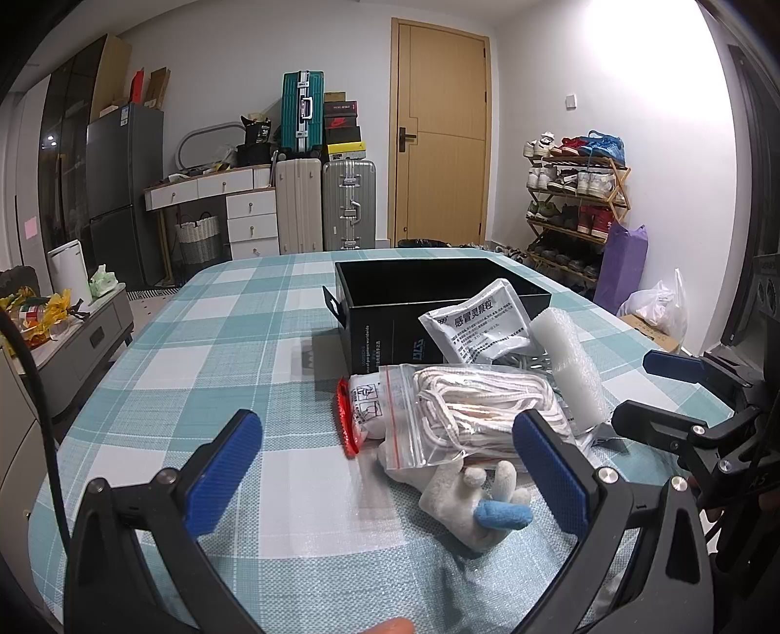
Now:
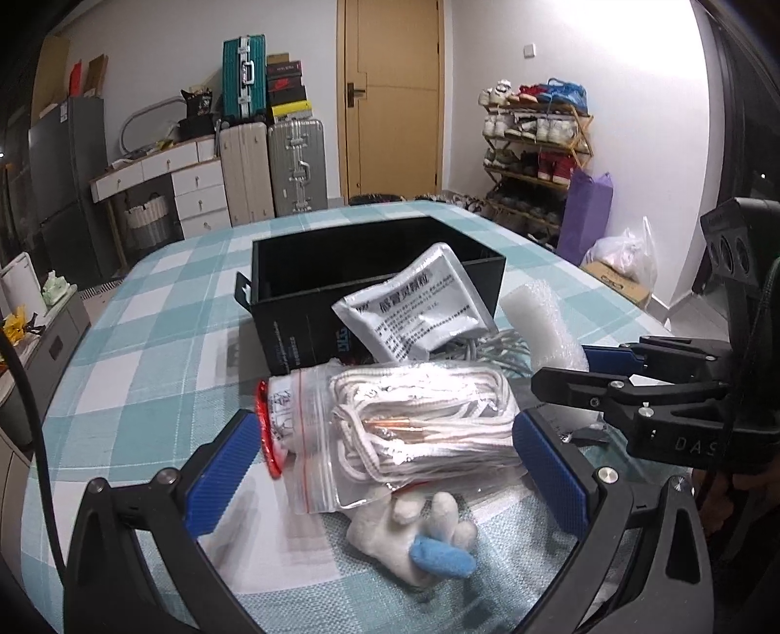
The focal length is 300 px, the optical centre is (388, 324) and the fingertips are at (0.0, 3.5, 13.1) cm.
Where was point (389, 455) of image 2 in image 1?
[466, 427]
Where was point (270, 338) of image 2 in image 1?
[359, 340]
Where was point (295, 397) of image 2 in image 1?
[383, 386]
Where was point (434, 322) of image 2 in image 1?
[495, 338]
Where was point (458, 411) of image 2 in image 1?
[514, 405]
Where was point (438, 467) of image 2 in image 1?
[498, 444]
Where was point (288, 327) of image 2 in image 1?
[375, 333]
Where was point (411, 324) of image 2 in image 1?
[477, 339]
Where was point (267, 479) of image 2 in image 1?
[341, 459]
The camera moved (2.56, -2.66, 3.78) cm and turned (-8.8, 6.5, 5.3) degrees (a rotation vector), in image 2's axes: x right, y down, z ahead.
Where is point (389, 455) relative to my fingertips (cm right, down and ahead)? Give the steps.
In image 1: (466, 427)
Lens distortion: small
With the camera's turn undone = (466, 427) rotated by (8.8, -6.5, -5.3) degrees = (435, 370)
Shift in y = 370 - 455 = -85 px
Pixels from centre = 370 - 324 = 46 px
Depth = (focal length · move down - pixels from centre · move ahead) / shift = (300 · (-2.66) - 46 · 3.78) / (-85) = (-798 - 173.88) / (-85) = -971.88 / (-85) = 11.4 cm
Right of the camera ≈ 0.0 cm
Down from the camera ≈ 5.3 cm
Offset = (right, down, depth) - fingertips = (0.0, 5.3, 11.4) - (0.0, 3.5, 13.1) = (0.0, 1.8, -1.7) cm
Between the fingers? maybe
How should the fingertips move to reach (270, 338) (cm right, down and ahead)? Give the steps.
In image 1: (359, 340)
Lens distortion: too large to triangulate
Estimated depth ≈ 16.7 cm
Right of the camera ≈ -6.9 cm
Down from the camera ≈ 0.8 cm
Offset = (right, down, depth) - fingertips = (-6.9, 0.8, 16.7) - (0.0, 3.5, 13.1) = (-6.9, -2.7, 3.6) cm
Between the fingers? no
